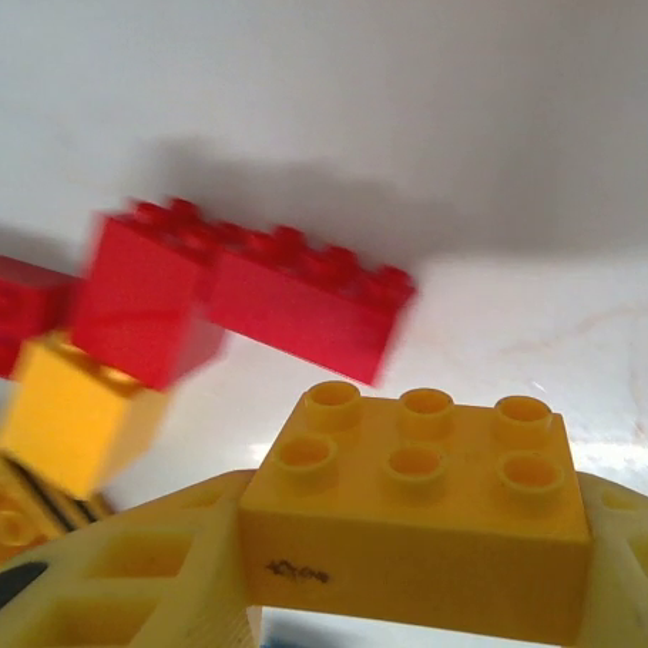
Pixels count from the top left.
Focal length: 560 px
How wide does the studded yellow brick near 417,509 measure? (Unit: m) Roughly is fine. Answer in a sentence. That'd be about 0.05 metres.
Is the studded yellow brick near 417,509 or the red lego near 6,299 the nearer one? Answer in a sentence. The studded yellow brick is the nearer one.
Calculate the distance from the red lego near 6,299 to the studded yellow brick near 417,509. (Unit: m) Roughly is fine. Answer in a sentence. I get 0.15 metres.
